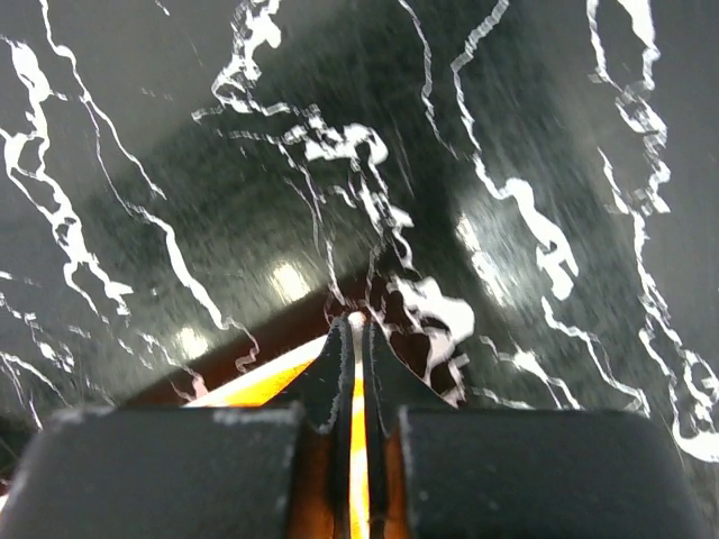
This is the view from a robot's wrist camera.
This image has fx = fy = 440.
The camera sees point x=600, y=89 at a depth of 15 cm.
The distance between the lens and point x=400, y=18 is 15 cm.
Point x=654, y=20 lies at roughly 15 cm from the camera.
